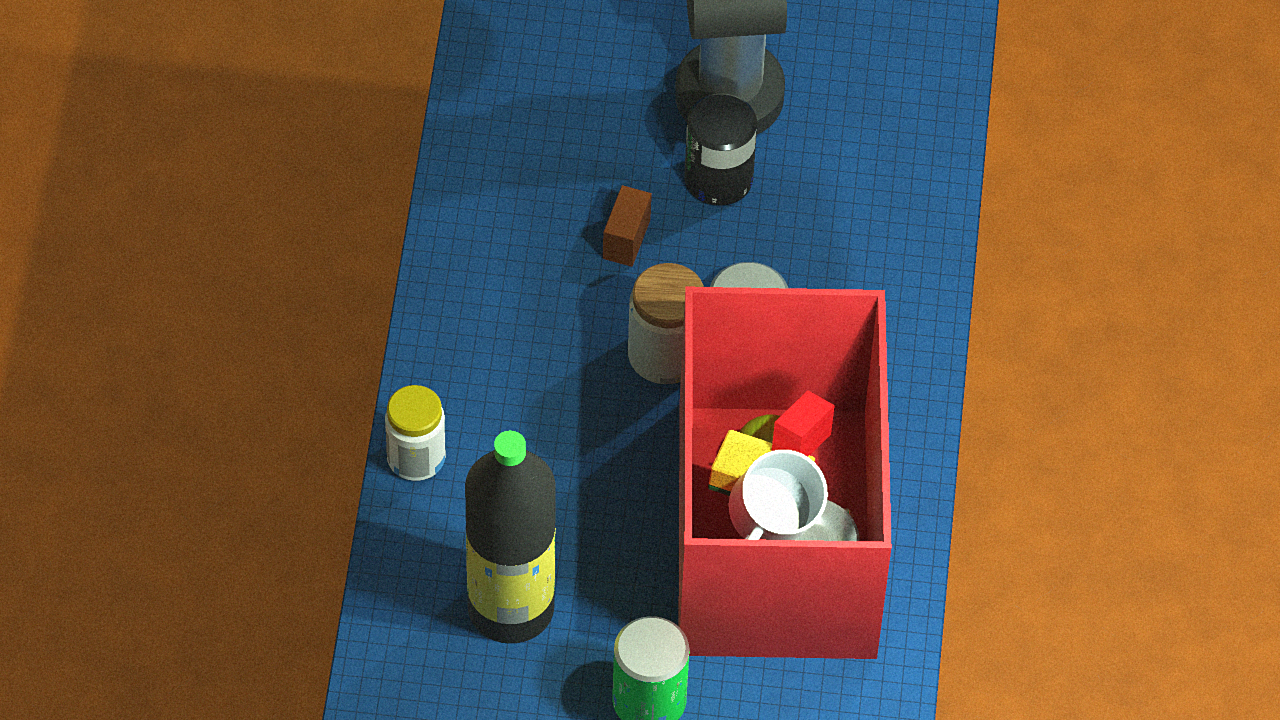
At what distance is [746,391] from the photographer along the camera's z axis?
481.6 centimetres

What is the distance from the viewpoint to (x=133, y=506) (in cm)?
567.2

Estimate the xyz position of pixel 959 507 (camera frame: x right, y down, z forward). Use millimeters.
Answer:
(391, 180, 5695)

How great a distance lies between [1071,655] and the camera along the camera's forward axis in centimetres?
558.6

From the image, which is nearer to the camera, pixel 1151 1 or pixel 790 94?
pixel 790 94

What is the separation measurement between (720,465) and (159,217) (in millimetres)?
1462

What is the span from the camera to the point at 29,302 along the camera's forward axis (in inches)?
229.53

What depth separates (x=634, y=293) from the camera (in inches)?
188.18

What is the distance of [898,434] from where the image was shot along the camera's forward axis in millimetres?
4835

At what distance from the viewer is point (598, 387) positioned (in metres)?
4.859

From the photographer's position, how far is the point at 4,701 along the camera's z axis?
552.3cm

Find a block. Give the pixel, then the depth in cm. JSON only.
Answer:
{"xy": [627, 226], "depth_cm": 490.8}

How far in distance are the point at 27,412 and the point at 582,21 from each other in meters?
1.030

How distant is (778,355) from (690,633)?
1.023 ft

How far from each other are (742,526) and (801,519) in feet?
0.229

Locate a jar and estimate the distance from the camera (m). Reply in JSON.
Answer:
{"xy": [659, 321], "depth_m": 4.764}

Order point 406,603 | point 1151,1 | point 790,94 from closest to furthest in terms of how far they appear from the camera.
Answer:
point 406,603 < point 790,94 < point 1151,1

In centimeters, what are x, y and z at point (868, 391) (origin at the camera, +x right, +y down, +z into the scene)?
(23.5, 3.2, 479.2)

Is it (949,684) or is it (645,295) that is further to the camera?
(949,684)
